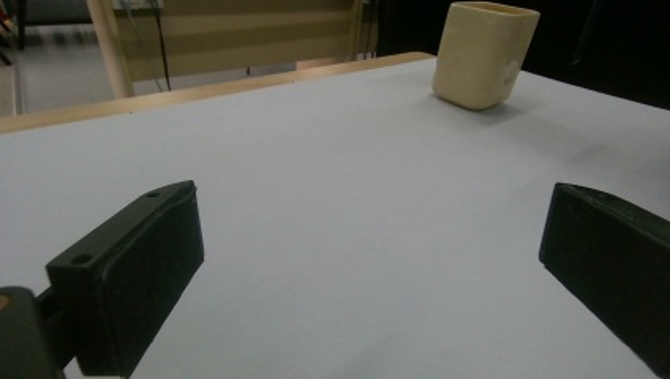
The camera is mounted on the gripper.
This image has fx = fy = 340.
I'd like to know the distance between the surface at x=411, y=59 and the surface at x=116, y=240. Give it in millimeters. Answer: 698 mm
Along the viewing direction, how far away is the cup? Give it in millimeters. Write "None" for anything that's not in the picture. Answer: 384 mm
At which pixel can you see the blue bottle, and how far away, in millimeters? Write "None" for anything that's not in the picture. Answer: None
